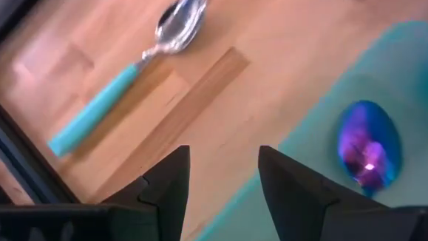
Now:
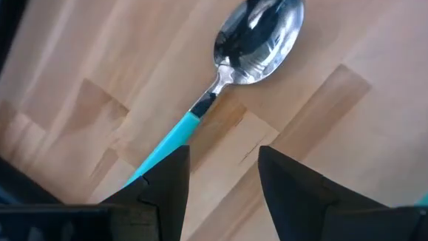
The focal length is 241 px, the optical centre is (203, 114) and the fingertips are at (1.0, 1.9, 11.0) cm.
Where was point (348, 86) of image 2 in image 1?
[236, 60]
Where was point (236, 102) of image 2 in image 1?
[165, 66]
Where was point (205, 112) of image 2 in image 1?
[144, 69]
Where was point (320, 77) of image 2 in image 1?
[219, 54]
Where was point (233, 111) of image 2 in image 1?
[162, 71]
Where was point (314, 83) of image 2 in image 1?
[215, 57]
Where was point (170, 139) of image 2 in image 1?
[117, 82]
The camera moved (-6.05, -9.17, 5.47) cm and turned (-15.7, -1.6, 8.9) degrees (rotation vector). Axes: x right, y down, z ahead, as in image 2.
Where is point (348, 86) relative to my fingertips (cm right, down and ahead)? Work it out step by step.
Same point in image 1: (236, 60)
Lens distortion: small
Without the rotation = (236, 60) rotated by (15.7, 1.6, -8.9) degrees = (232, -22)
Shift in x = 232 − 348 = -116 px
Pixels from centre = 232 − 203 = 29 px
Depth = (focal length × move right − pixels from centre × move ahead) / shift = (241 × (-6.05) − 29 × 5.47) / (-116) = (-1458.05 − 158.63) / (-116) = -1616.68 / (-116) = 13.9 cm
Right of the camera ≈ 8.5 cm
Down from the camera ≈ -1.7 cm
From the fingertips = (right, down, depth) − fingertips = (8.5, -1.7, 13.9) − (1.0, 1.9, 11.0) = (7.5, -3.6, 2.9) cm
Would closing now pinch that exact spot? no
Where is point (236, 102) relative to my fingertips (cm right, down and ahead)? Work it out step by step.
Same point in image 1: (165, 66)
Lens distortion: small
Without the rotation = (165, 66) rotated by (15.7, 1.6, -8.9) degrees = (156, -1)
Shift in y = -1 − 102 = -103 px
Pixels from centre = -1 − 114 = -115 px
Depth = (focal length × move down − pixels from centre × move ahead) / shift = (241 × (-9.17) − (-115) × 5.47) / (-103) = (-2209.97 − (-629.05)) / (-103) = -1580.92 / (-103) = 15.3 cm
Right of the camera = (x − centre x) × depth / focal length = (236 − 203) × 15.3 / 241 = 2.1 cm
Down from the camera = (y − centre y) × depth / focal length = (102 − 114) × 15.3 / 241 = -0.8 cm
From the fingertips = (right, down, depth) − fingertips = (2.1, -0.8, 15.3) − (1.0, 1.9, 11.0) = (1.1, -2.7, 4.3) cm
Would closing now pinch that exact spot? no
